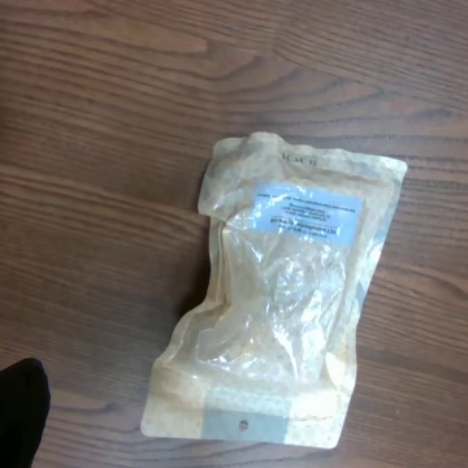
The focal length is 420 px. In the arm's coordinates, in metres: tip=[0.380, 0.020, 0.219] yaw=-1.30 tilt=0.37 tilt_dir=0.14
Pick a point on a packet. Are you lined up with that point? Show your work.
Packet: pixel (254, 371)
Where the gripper would land: (247, 258)
Error right in the picture ≈ 0.004 m
Error up in the picture ≈ -0.078 m
Picture right, in the arm's axes = (cos(yaw), sin(yaw)) = (cos(-1.30), sin(-1.30)) = (0.267, -0.964)
Picture up, in the arm's axes = (-sin(yaw), cos(yaw)) = (0.964, 0.267)
Move = error right × picture right + error up × picture up = 0.004 × (0.267, -0.964) + (-0.078) × (0.964, 0.267) = (-0.074, -0.025) m
Goal = tip + move = (0.380, 0.020) + (-0.074, -0.025) = (0.306, -0.005) m
Length of the move = √((-0.074)² + (-0.025)²) = 0.078 m
Lined up (within 0.02 m)? 0.078 ≥ 0.02, so no
